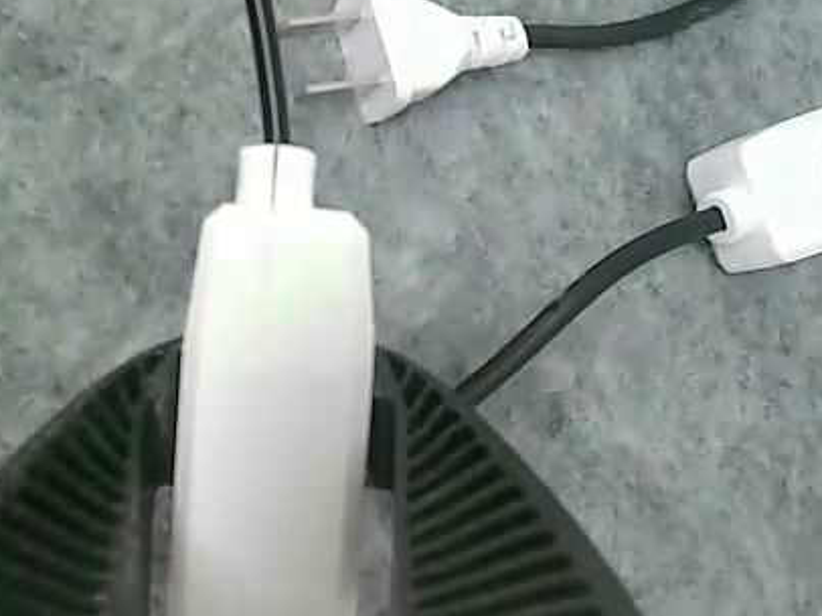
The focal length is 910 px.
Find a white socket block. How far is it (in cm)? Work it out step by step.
Location: (272, 268)
Edges: (178, 393), (368, 407)
Size in the image = √((368 − 178)² + (407 − 393)²) = 191 px
True size ≈ 2.4 cm
Depth = focal length × true size / size in the image = 910 × 2.4 / 191 = 11.4 cm
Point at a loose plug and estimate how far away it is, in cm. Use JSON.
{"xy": [389, 49], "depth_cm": 16.3}
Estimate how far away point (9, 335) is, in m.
0.133
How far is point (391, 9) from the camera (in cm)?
16.6
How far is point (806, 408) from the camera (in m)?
0.212
